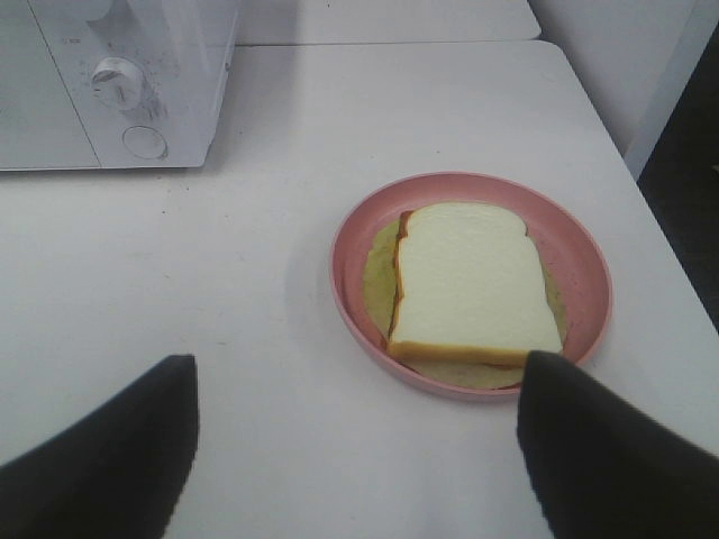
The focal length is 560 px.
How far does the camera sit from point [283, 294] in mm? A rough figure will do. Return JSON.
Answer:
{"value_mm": 439}
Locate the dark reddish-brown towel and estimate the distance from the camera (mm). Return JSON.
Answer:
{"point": null, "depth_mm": null}
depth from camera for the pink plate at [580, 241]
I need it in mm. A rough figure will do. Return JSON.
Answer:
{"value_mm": 446}
